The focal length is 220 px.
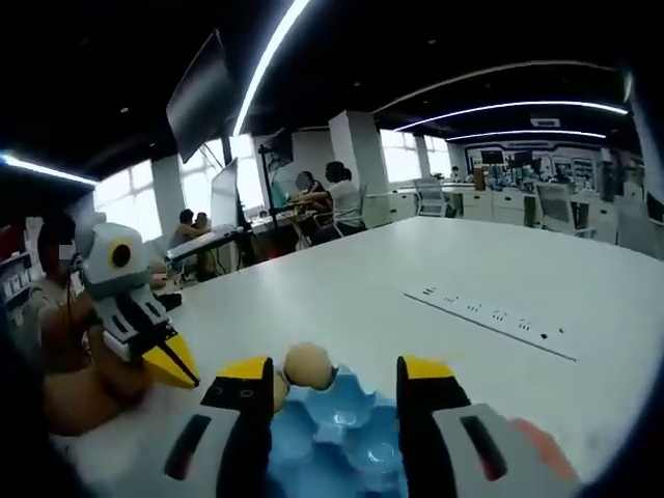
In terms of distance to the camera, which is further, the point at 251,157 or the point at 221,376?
the point at 251,157

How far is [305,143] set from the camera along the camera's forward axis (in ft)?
14.363

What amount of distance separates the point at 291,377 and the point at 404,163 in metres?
5.927

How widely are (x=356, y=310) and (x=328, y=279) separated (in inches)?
5.71

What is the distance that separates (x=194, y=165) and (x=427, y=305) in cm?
471.3

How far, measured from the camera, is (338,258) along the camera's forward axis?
22.99 inches

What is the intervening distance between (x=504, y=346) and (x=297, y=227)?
208.5 cm

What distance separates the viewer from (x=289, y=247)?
86.07 inches

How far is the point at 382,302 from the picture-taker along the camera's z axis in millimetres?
331

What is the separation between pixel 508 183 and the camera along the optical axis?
12.049 ft

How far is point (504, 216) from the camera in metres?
1.771

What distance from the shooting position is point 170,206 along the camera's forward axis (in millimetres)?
3339

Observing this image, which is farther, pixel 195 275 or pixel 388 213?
pixel 388 213

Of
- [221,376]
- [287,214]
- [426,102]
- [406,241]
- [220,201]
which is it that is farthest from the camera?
[426,102]

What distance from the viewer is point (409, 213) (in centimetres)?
302.5

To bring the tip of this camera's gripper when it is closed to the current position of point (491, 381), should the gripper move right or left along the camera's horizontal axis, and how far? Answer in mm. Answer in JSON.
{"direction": "right", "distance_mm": 135}

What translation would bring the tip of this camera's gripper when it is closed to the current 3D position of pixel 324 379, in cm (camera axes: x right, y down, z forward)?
(-2.1, 4.7, 3.6)

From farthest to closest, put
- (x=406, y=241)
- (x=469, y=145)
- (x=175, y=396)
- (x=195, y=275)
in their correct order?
(x=469, y=145), (x=195, y=275), (x=406, y=241), (x=175, y=396)

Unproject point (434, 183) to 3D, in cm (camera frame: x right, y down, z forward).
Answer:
(123.6, -92.8, 242.7)

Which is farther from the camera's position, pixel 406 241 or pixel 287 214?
pixel 287 214

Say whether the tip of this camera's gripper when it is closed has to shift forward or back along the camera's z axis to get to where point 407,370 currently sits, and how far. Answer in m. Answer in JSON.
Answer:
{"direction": "back", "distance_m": 0.039}

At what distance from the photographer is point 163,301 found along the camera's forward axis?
406 mm

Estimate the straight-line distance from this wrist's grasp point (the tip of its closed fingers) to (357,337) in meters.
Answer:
0.140

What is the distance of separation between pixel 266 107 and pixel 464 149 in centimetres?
574.8

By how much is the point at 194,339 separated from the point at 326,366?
26.0 cm

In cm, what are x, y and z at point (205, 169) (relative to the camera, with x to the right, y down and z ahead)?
(-258.0, -175.2, 356.4)

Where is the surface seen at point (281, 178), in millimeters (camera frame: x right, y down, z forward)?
(-1118, -1639, 4276)
